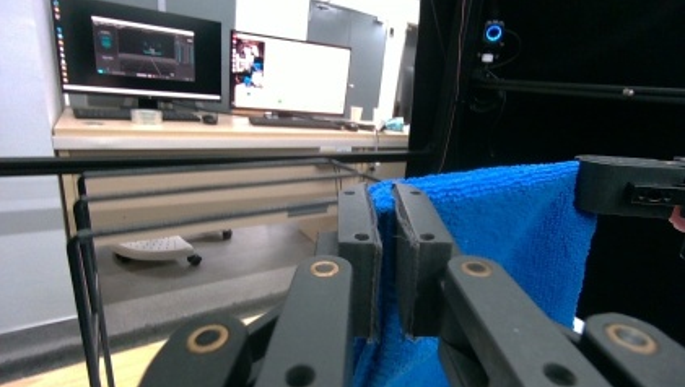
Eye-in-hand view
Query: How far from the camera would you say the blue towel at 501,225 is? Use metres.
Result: 0.14 meters
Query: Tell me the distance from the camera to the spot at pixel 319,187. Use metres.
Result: 1.69 meters
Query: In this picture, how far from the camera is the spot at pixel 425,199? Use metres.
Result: 0.09 meters
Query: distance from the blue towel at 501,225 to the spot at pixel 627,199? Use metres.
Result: 0.06 meters
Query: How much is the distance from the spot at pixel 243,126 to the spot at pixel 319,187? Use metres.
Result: 0.45 meters
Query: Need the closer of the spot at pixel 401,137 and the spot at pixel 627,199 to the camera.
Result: The spot at pixel 627,199
